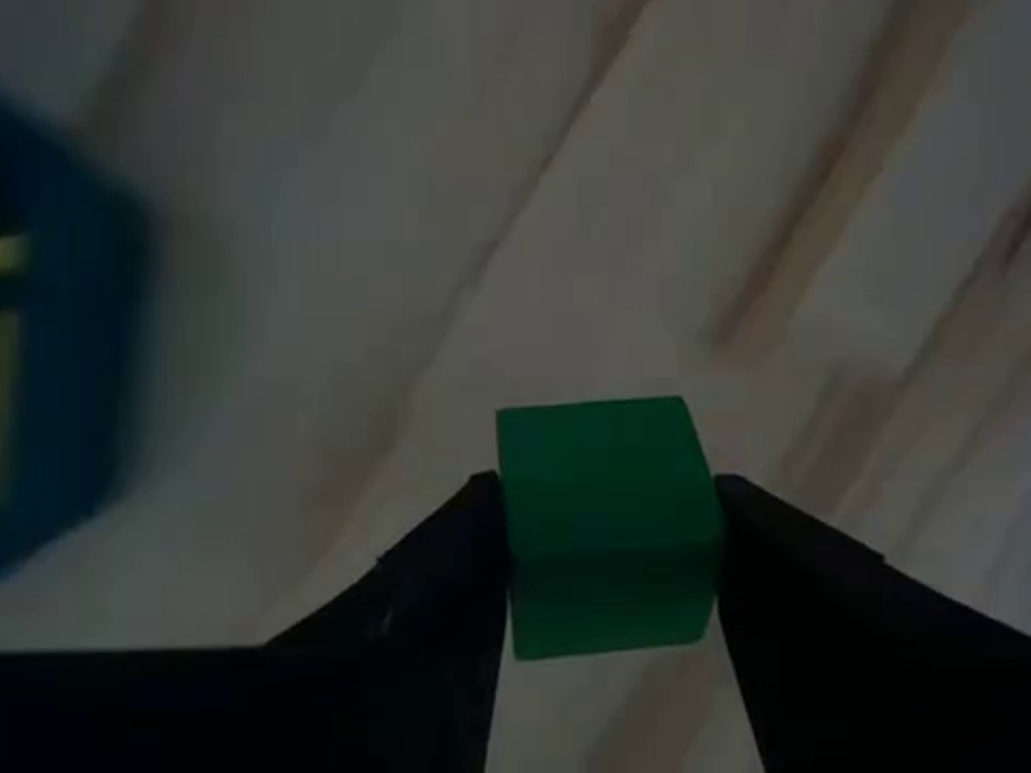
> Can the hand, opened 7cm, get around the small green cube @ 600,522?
Yes.
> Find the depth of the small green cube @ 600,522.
Roughly 9.4cm.
